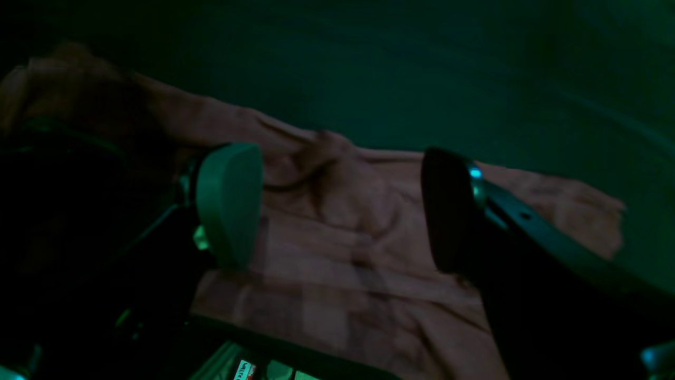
Please report the distance between the lens and the point at (558, 25).
The z-distance from the camera to the point at (558, 25) is 24.8 cm.
Using depth, how far is the point at (329, 51) from the point at (471, 329)?
Measured point to point, the point at (329, 51) and the point at (471, 329) are 24.5 cm apart.
How much distance lies between the point at (649, 261) and the point at (558, 25), point to point?
The straight-line distance between the point at (649, 261) and the point at (558, 25) is 20.9 cm.
The point at (649, 261) — depth?
The point at (649, 261) lies at roughly 22.7 cm from the camera.
Check if the point at (555, 210) is closer to camera than the point at (222, 253). (Y/N)
N
